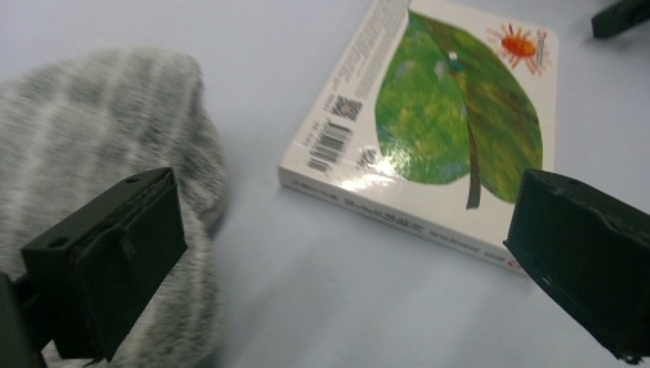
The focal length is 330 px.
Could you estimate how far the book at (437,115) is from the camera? 7.2 in
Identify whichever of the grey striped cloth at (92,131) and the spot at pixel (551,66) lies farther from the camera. The spot at pixel (551,66)
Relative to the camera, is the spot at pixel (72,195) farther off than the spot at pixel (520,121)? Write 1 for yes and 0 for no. 0
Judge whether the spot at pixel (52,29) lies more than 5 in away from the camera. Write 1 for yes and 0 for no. 1
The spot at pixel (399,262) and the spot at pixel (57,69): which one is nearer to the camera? The spot at pixel (57,69)
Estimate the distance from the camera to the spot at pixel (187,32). 9.1 in
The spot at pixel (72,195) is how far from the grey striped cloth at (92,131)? 1.0 in
